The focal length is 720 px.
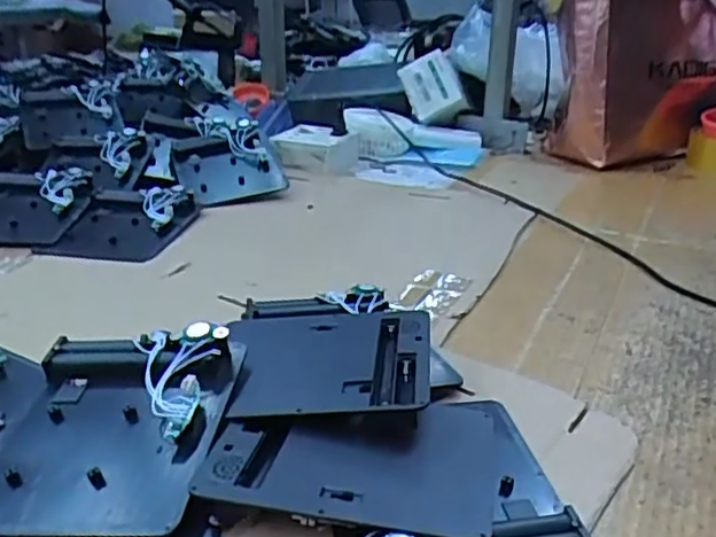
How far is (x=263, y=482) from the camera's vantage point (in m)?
0.328

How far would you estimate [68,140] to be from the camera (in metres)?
0.872

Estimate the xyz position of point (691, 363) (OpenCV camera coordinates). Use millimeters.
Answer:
(229, 65, 482)

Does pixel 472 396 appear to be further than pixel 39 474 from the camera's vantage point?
Yes

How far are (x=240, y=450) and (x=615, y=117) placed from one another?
29.21 inches

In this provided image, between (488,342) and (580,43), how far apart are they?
1.769ft

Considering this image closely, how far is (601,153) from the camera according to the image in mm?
910

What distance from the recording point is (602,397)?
0.441 metres

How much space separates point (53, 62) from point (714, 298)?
185.7 centimetres

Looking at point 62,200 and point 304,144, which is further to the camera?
point 304,144

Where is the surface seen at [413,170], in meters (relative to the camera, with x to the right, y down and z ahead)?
(0.075, -0.132, 0.965)

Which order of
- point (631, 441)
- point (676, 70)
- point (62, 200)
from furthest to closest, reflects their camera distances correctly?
point (676, 70)
point (62, 200)
point (631, 441)

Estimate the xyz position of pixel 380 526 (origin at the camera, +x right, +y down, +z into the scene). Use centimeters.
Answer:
(1.0, 10.9, 30.5)

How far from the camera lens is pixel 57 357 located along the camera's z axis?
1.370ft

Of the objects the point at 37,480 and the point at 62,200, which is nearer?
the point at 37,480

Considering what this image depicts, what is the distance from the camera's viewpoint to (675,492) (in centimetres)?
36.2

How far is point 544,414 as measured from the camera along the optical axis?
1.361ft

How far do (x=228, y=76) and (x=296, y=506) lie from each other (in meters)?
1.478

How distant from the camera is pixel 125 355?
16.22 inches

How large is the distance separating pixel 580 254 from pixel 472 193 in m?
0.189

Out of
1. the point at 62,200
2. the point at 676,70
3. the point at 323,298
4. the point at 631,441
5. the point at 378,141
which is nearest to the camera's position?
the point at 631,441

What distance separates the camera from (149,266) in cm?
62.2

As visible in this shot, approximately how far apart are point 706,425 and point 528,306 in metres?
0.181
